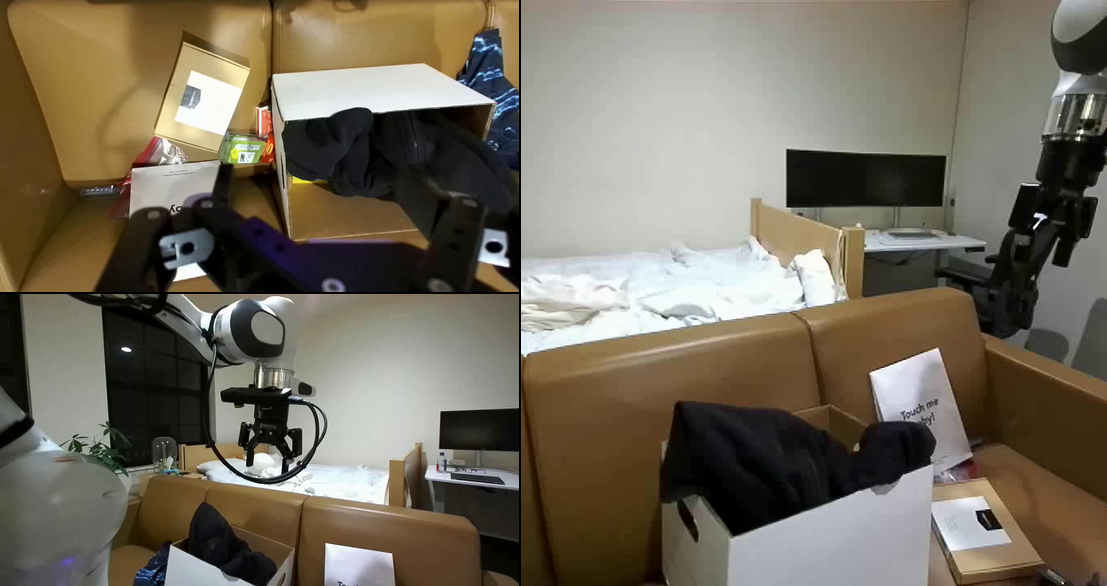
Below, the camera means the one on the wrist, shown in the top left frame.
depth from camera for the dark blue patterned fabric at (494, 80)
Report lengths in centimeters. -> 84.7
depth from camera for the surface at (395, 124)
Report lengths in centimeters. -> 57.5
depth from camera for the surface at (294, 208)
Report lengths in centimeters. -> 79.7
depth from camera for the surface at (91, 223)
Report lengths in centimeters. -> 75.1
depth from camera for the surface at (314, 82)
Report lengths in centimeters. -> 70.8
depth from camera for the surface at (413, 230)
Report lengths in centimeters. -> 72.9
